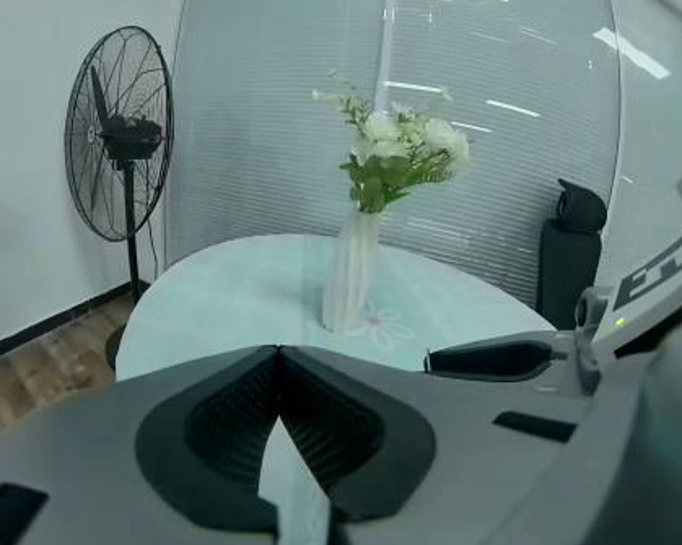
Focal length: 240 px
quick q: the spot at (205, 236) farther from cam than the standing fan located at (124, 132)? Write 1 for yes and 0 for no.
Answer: 1
